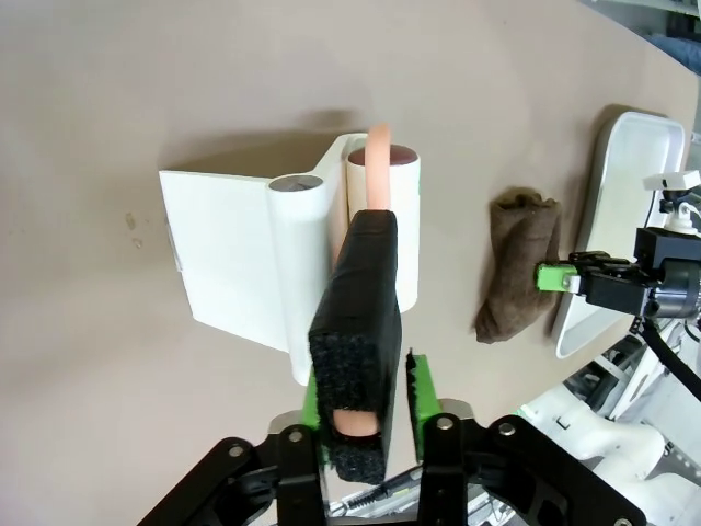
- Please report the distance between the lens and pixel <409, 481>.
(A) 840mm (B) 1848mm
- (A) 840mm
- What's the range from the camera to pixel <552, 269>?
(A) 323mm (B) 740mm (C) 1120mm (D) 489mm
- (A) 323mm
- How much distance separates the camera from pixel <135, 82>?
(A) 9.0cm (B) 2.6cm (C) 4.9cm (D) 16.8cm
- (D) 16.8cm
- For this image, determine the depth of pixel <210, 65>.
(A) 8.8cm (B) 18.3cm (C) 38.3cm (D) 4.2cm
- (B) 18.3cm
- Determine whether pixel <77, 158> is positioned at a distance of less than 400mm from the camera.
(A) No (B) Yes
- (B) Yes
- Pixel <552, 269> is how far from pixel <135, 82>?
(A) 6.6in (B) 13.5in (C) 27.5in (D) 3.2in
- (B) 13.5in
